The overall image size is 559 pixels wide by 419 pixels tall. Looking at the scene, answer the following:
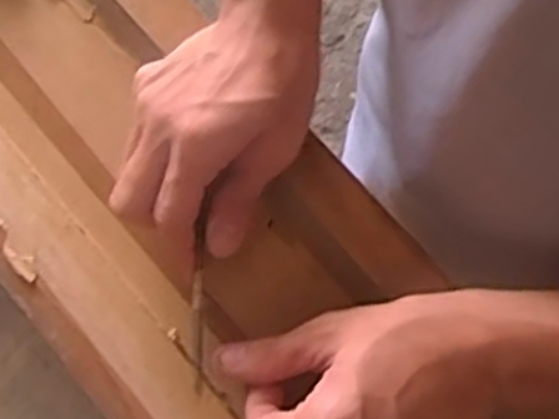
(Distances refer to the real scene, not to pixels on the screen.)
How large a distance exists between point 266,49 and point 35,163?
0.138m

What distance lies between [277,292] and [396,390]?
96mm

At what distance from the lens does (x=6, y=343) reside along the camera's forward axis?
1.515 ft

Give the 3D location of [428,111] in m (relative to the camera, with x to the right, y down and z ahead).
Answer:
(0.062, -0.041, 0.355)

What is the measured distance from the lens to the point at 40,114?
45.1 centimetres

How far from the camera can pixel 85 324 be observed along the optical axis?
0.414 metres

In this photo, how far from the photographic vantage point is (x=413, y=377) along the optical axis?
36.3 cm

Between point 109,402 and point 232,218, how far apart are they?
3.97 inches

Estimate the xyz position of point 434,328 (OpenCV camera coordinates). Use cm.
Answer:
(6.5, 4.9, 36.6)

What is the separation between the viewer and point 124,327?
1.366ft

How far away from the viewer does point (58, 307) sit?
0.416m

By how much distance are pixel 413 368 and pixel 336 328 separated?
40 mm

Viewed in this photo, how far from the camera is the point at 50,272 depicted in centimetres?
42.0

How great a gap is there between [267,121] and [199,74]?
0.129 feet

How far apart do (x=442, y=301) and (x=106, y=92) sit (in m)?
0.206

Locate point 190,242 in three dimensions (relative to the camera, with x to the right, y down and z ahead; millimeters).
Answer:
(-41, 15, 398)

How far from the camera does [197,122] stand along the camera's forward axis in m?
0.378

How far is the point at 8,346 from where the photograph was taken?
0.461 meters
